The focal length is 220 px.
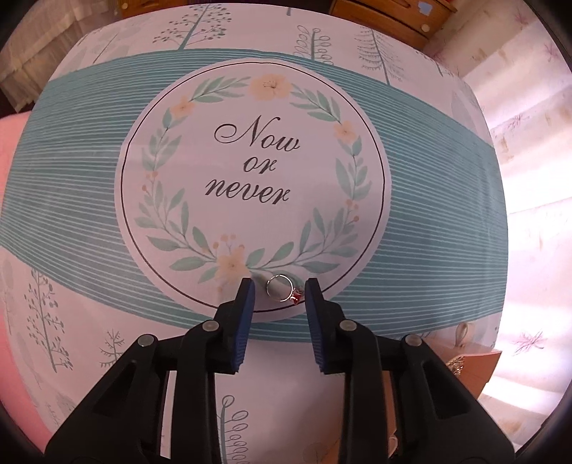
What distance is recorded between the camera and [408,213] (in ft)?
0.497

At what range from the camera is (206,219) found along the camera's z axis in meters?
0.132

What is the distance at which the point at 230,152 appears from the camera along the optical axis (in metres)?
0.139

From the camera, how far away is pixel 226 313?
87mm

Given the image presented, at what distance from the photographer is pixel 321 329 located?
0.077 m

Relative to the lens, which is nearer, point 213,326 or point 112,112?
point 213,326

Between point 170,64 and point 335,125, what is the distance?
0.160 m

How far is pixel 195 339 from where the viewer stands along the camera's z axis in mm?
68

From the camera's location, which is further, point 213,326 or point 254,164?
point 254,164

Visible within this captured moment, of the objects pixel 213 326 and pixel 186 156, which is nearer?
pixel 213 326

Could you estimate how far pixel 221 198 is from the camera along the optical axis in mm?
135

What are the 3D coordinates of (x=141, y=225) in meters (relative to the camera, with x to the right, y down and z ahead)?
(-0.092, 0.001, 0.125)

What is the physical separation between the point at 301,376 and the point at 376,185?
149mm

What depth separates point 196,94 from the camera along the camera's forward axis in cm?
14.2

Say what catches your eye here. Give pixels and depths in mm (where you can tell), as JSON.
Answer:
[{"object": "box", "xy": [476, 368]}, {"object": "pale floral curtain", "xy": [529, 178]}, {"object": "small red stone", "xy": [296, 297], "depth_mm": 133}]

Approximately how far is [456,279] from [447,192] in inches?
3.26

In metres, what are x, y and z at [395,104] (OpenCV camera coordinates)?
(0.111, -0.116, 0.167)

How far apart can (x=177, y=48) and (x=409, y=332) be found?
33.3cm
